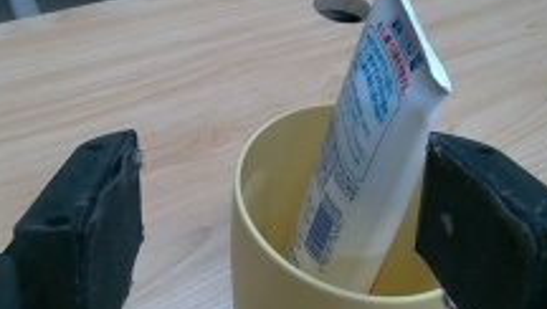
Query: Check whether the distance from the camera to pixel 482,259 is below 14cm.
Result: yep
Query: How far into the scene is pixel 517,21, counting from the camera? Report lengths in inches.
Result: 18.9in.
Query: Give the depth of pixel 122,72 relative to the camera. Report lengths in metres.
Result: That's 0.369m.
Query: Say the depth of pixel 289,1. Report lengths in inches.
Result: Close to 18.1in.
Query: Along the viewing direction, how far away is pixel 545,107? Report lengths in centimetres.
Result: Roughly 40.0cm from the viewpoint.
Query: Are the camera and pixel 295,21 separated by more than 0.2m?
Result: yep
